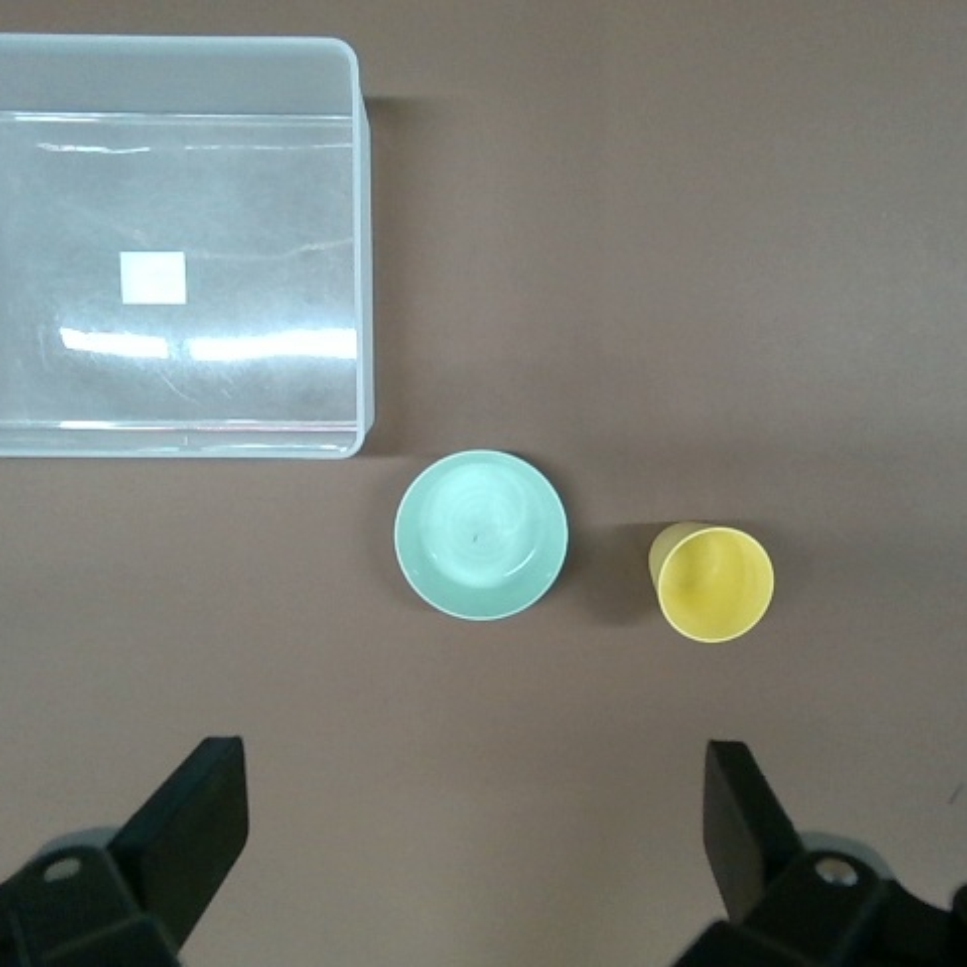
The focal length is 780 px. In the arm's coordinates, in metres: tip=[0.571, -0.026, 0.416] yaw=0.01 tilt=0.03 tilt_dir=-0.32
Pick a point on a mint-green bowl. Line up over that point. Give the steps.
Mint-green bowl: pixel (484, 536)
Where the gripper would land: (494, 521)
Offset right in the image ~ -0.008 m
Offset up in the image ~ -0.012 m
Image right, in the arm's axes = (cos(yaw), sin(yaw)) = (cos(0.01), sin(0.01)) = (1.000, 0.010)
Image up, in the arm's axes = (-sin(yaw), cos(yaw)) = (-0.010, 1.000)
Move = offset right * image right + offset up * image up = -0.008 * (1.000, 0.010) + (-0.012) * (-0.010, 1.000) = (-0.008, -0.012) m
Goal = tip + move = (0.571, -0.026) + (-0.008, -0.012) = (0.563, -0.038) m
Length of the move = sqrt((-0.008)**2 + (-0.012)**2) = 0.014 m
Lined up before moving (within 0.02 m)? 0.014 < 0.02, so yes
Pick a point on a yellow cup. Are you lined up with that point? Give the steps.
Yellow cup: pixel (714, 583)
Where the gripper would land: (494, 521)
Offset right in the image ~ 0.160 m
Offset up in the image ~ -0.048 m
Image right, in the arm's axes = (cos(yaw), sin(yaw)) = (cos(0.01), sin(0.01)) = (1.000, 0.010)
Image up, in the arm's axes = (-sin(yaw), cos(yaw)) = (-0.010, 1.000)
Move = offset right * image right + offset up * image up = 0.160 * (1.000, 0.010) + (-0.048) * (-0.010, 1.000) = (0.160, -0.046) m
Goal = tip + move = (0.571, -0.026) + (0.160, -0.046) = (0.731, -0.072) m
Length of the move = sqrt(0.160**2 + (-0.046)**2) = 0.166 m
Lined up (within 0.02 m)? 0.166 >= 0.02, so no
